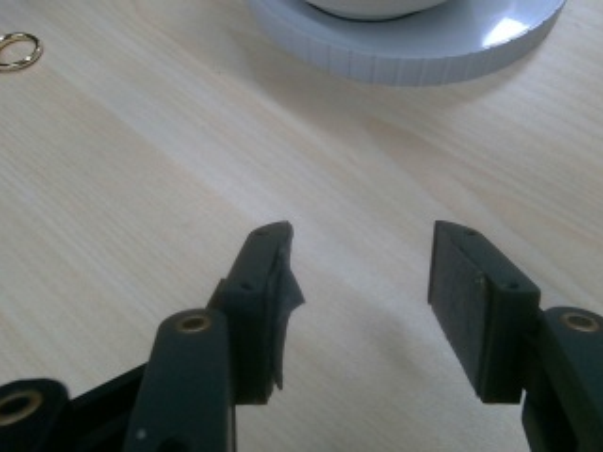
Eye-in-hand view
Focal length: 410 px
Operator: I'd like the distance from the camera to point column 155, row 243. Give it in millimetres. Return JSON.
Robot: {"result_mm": 157}
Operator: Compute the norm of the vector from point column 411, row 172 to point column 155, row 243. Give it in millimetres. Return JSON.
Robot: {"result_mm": 103}
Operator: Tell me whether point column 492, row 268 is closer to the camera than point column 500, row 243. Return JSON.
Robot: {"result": true}
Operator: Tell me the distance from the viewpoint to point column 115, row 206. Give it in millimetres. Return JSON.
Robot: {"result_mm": 164}
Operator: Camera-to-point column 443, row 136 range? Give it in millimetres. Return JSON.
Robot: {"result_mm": 169}
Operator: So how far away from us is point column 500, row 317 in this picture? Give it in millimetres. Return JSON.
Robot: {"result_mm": 70}
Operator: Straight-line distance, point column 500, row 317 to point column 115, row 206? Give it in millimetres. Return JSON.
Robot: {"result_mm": 145}
